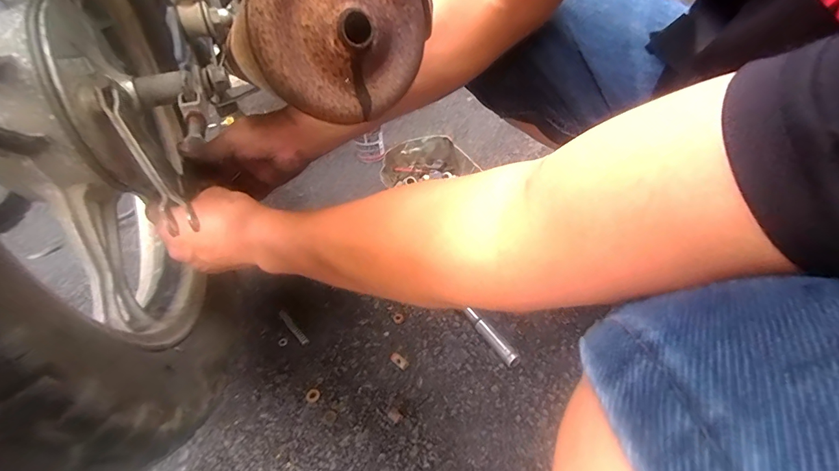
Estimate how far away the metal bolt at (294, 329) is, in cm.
57.6
